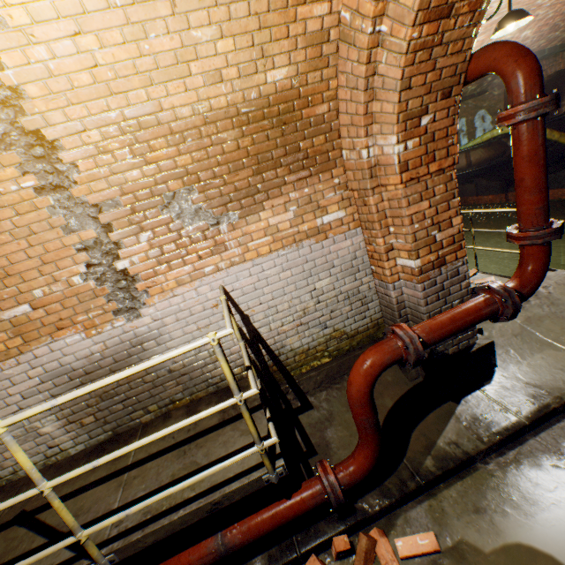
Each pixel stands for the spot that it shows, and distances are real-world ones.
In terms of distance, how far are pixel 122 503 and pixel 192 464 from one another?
0.61 meters

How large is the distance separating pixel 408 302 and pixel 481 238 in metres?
17.2

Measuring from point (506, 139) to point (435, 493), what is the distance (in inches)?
693

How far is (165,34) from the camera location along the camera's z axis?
2039mm

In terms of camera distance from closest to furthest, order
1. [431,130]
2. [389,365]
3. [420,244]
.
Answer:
[389,365], [431,130], [420,244]

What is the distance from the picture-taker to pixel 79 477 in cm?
282

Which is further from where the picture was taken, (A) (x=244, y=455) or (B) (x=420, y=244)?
(B) (x=420, y=244)

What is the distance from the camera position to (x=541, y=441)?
8.94 feet

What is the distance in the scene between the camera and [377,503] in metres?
2.56

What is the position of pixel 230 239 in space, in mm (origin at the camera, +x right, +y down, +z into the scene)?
(-567, -470, 3100)

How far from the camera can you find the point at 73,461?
121 inches

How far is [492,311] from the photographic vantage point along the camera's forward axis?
2.47 m

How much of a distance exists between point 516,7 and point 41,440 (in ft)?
35.4

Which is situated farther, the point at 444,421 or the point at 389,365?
the point at 444,421

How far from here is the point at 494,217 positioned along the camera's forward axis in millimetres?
15531

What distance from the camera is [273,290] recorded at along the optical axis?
11.1 ft

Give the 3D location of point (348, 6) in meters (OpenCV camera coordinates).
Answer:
(0.53, -2.22, 2.27)

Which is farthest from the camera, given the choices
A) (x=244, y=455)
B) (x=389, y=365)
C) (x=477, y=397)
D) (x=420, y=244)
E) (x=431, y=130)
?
(x=477, y=397)

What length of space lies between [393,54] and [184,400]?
399cm

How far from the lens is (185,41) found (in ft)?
6.93

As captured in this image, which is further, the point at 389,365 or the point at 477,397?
the point at 477,397

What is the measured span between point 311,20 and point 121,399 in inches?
163

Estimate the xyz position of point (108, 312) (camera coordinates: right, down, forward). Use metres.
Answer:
(-1.82, 0.32, 2.96)
